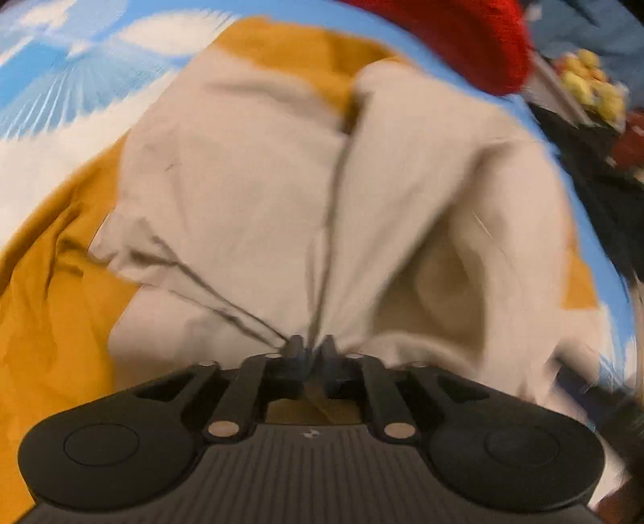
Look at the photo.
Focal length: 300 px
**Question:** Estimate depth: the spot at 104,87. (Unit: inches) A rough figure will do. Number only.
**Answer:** 7

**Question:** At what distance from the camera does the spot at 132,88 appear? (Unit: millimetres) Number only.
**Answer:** 196

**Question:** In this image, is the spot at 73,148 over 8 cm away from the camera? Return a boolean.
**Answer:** True

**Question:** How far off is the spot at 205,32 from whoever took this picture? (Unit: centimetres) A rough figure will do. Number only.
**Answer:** 25

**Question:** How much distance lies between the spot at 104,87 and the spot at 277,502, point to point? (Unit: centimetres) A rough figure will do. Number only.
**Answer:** 31

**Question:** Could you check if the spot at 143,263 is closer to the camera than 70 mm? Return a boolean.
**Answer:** False

